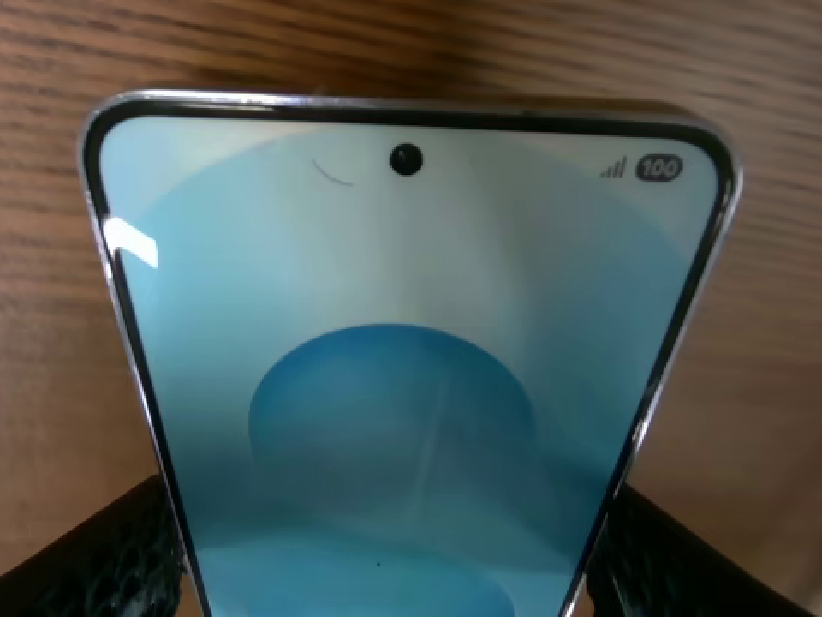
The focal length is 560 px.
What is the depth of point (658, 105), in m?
0.09
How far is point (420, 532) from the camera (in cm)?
8.7
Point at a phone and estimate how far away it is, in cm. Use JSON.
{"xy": [405, 271], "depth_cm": 6.4}
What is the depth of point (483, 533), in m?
0.09
